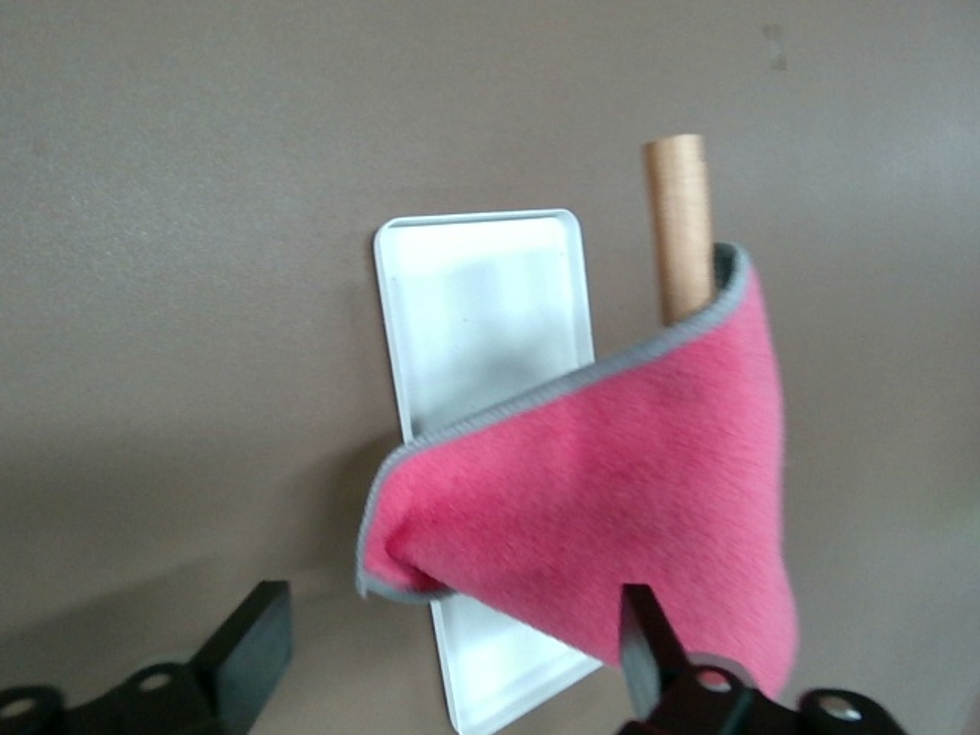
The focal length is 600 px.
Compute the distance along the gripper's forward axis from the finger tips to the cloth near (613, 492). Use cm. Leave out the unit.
0.6
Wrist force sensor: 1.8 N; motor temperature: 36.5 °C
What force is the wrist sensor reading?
The wrist force sensor reads 1.8 N.
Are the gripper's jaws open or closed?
The gripper's jaws are open.
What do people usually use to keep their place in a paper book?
A bookmark
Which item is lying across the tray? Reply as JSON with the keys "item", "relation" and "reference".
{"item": "cloth", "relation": "on", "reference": "tray"}
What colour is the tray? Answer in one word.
White
